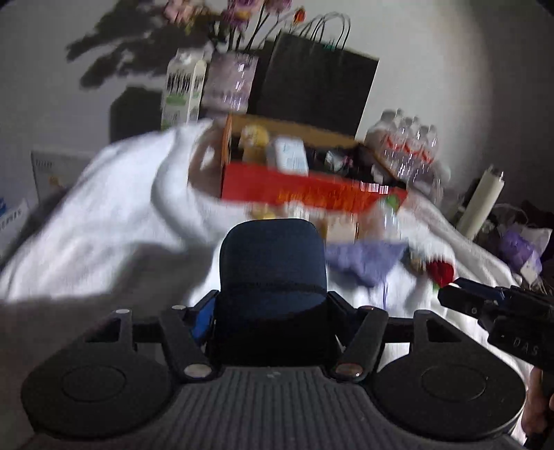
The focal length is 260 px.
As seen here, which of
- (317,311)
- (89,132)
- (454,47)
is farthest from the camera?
(89,132)

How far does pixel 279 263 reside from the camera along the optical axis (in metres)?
0.124

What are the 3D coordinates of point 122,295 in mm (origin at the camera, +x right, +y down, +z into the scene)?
(-139, 58, 203)

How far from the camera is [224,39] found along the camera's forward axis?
471 millimetres

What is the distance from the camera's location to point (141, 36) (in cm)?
53.4

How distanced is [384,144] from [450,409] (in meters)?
0.756

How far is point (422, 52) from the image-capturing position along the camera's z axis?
1.725ft

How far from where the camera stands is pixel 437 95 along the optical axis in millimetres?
595

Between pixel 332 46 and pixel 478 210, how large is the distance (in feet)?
1.781

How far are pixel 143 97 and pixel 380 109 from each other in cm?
71.4

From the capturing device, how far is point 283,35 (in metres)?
0.475

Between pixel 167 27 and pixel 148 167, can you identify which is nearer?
pixel 148 167

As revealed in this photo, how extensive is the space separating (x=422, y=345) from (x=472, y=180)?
0.986 m

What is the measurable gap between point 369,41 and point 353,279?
25.61 inches

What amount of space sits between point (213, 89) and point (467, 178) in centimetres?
87.9

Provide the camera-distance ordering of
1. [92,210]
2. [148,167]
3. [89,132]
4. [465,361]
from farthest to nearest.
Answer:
[89,132] → [148,167] → [92,210] → [465,361]

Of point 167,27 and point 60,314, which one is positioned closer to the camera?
point 60,314

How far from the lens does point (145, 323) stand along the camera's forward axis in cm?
8.1

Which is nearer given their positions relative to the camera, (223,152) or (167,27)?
(223,152)

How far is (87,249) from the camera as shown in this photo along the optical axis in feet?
0.766

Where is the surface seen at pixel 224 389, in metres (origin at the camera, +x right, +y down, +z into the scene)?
(-0.012, 0.037, 0.052)

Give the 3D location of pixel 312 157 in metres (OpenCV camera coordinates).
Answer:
(0.081, -0.156, 0.531)

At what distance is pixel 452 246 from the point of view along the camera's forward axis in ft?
1.348
